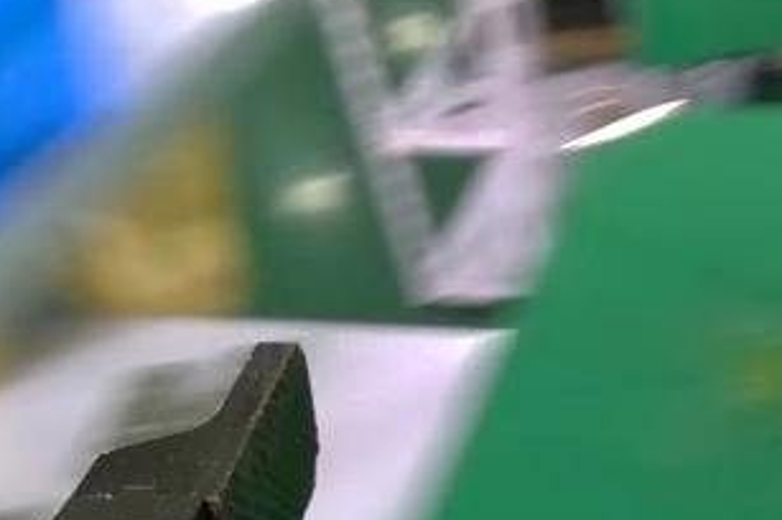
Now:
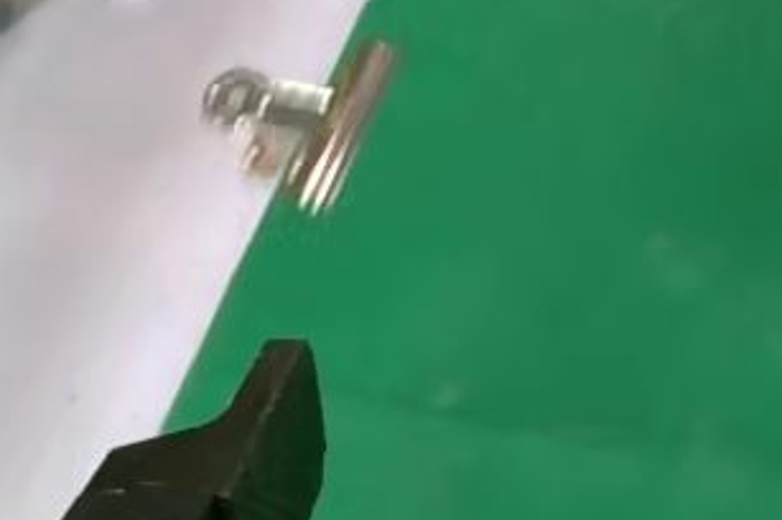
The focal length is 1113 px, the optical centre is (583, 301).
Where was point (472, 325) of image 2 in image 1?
out of view
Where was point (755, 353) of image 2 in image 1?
out of view
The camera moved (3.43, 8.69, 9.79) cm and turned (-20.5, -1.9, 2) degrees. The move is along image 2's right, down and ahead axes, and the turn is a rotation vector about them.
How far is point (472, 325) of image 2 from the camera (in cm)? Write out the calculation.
In image 1: out of view, so can't triangulate
Depth ≈ 34.6 cm
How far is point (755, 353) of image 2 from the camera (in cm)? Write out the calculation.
In image 1: out of view, so can't triangulate
Depth ≈ 32.9 cm
